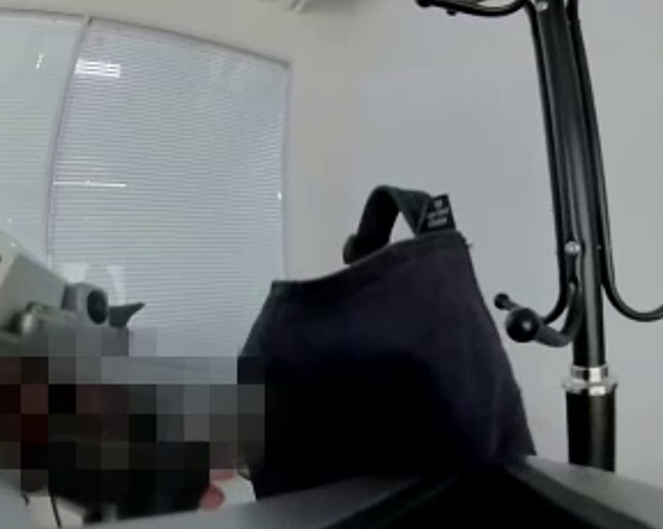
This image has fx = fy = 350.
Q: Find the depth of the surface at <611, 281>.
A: 23.3cm from the camera.
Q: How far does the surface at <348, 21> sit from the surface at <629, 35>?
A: The distance is about 178.9cm.
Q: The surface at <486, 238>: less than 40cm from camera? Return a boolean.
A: false
